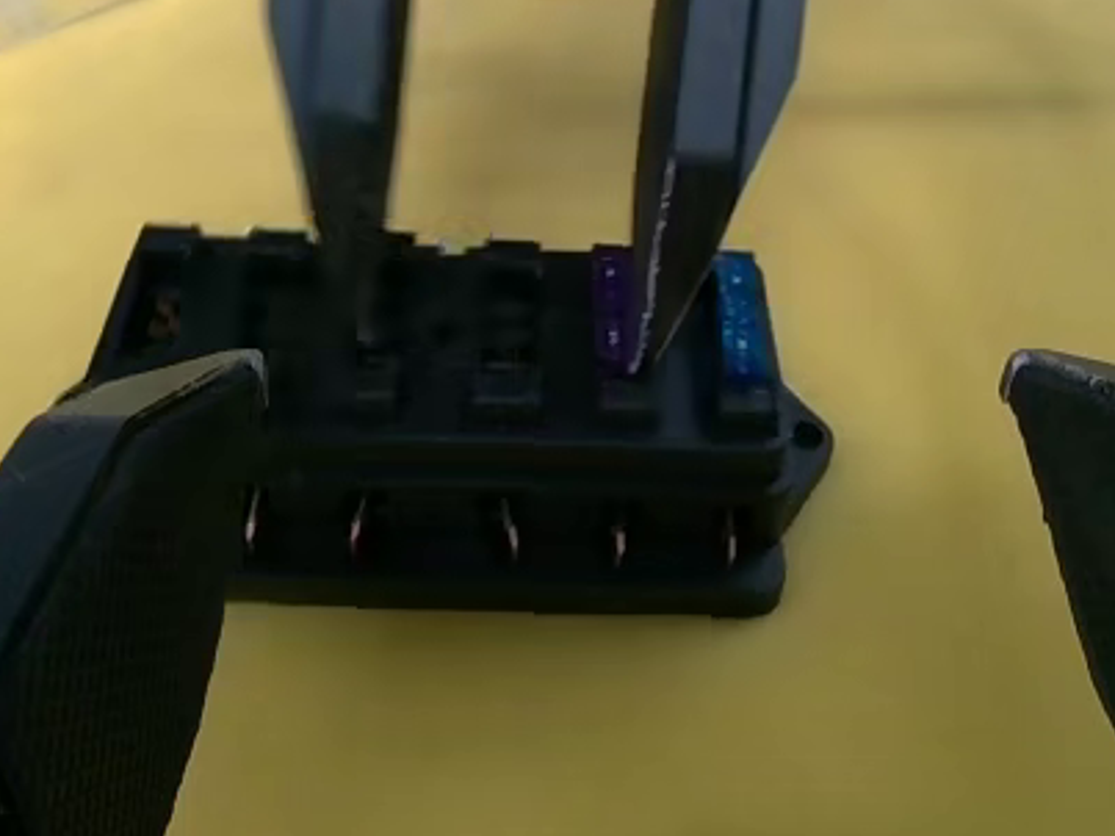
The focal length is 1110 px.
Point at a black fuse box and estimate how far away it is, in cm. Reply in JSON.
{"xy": [463, 458], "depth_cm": 13.4}
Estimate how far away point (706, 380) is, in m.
0.139
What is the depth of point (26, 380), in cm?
18.9
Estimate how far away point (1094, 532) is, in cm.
8.8
